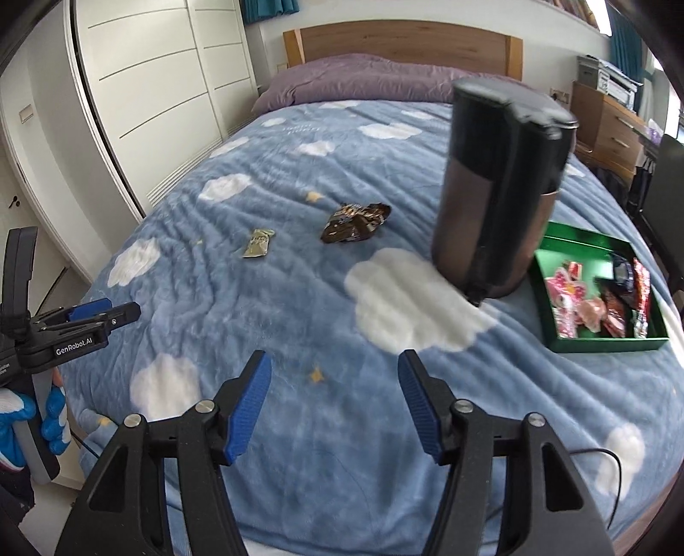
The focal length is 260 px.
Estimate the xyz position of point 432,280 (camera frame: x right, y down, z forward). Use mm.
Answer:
(118, -7, 301)

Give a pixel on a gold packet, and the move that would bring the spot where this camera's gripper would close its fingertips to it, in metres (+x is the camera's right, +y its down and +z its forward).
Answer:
(258, 243), offset (-0.114, -0.100, 0.250)

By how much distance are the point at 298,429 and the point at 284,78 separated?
4.987ft

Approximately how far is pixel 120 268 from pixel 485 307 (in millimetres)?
680

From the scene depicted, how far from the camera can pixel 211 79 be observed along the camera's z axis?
39.90 inches

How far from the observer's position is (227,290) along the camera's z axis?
1.141 feet

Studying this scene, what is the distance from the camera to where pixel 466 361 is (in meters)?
0.239

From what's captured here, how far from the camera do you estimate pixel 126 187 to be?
2.558 feet

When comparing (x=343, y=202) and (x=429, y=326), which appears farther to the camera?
(x=343, y=202)

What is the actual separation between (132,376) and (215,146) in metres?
1.378

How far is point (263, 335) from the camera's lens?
297 millimetres

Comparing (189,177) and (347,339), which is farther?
(189,177)

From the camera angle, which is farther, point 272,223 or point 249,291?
point 272,223

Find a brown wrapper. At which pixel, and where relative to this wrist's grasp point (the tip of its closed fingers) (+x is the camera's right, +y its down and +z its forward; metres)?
[355,223], offset (0.028, -0.120, 0.215)

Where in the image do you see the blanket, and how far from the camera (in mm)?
(266, 299), 326 mm

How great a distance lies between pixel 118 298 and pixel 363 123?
2.673 feet

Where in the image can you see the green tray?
[599, 343]

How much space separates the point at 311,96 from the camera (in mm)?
1012

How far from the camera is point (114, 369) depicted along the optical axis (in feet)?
0.938

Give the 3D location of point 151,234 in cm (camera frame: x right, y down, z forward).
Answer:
(-42.3, -12.0, 49.7)

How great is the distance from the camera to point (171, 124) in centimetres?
88.9
